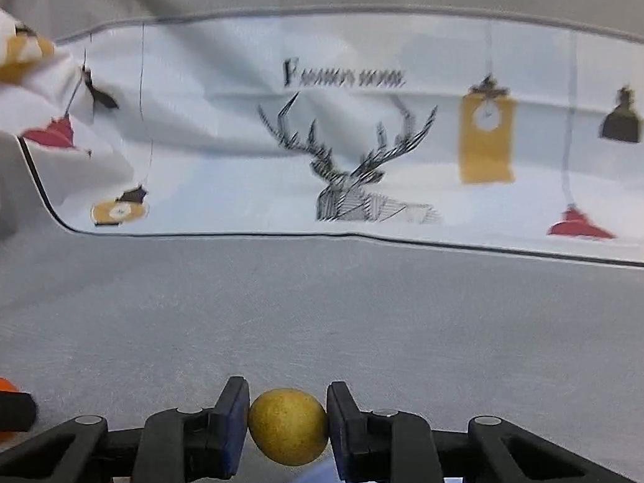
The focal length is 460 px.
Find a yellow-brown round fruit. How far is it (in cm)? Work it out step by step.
Location: (288, 422)
Opposite edges: (287, 388), (287, 465)
Size in pixels = 465 − 388 = 77 px
Real size ≈ 2.2 cm
Depth = focal length × real size ÷ size in pixels = 460 × 2.2 ÷ 77 = 13.1 cm
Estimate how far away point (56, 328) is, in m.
0.339
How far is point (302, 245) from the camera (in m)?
0.409
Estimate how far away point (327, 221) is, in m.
0.432
